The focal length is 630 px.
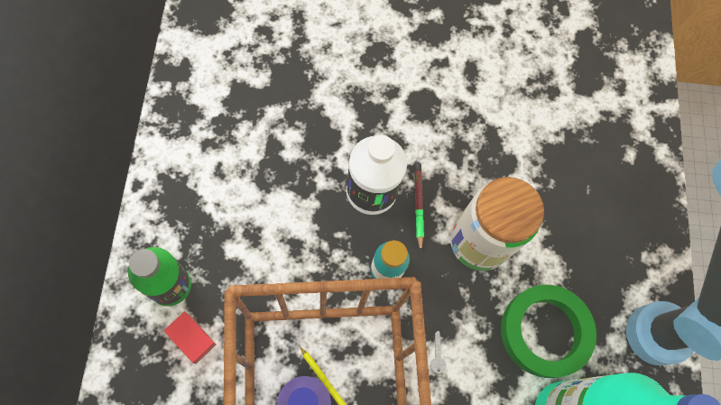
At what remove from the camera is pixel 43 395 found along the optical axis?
3.380 ft

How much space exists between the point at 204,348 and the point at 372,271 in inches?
8.88

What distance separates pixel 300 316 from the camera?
0.79 metres

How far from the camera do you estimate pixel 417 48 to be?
93.3 centimetres

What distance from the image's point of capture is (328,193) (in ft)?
2.80

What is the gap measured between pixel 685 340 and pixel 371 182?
0.39 metres

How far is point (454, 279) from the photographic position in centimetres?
82.7

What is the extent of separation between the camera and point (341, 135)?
0.88 m

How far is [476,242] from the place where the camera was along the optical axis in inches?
29.05

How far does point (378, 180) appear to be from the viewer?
0.74 meters

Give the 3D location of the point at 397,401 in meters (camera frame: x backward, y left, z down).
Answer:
(-0.767, -0.045, 0.241)

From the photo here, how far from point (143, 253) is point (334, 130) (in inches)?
12.62

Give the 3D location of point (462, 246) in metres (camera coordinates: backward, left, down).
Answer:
(-0.788, -0.127, 0.055)

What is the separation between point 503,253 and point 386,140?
19.0 centimetres

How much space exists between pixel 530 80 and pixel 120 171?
820 millimetres

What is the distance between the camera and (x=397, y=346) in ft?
2.57

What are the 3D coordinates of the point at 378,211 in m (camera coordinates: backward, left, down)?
(-0.837, -0.024, 0.012)

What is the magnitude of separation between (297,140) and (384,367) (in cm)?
32.6
